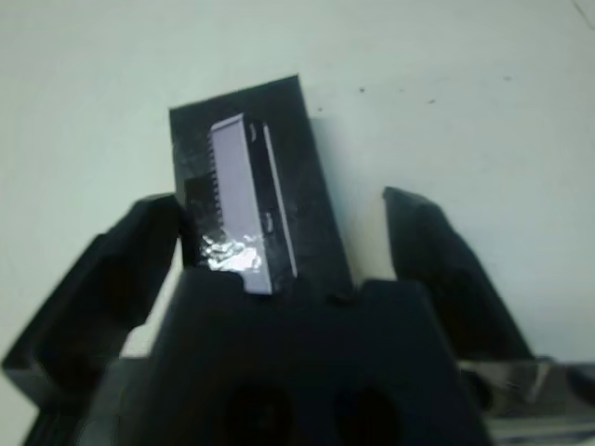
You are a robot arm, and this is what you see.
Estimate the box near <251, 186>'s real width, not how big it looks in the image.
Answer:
0.048 meters.
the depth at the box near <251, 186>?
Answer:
0.098 meters.
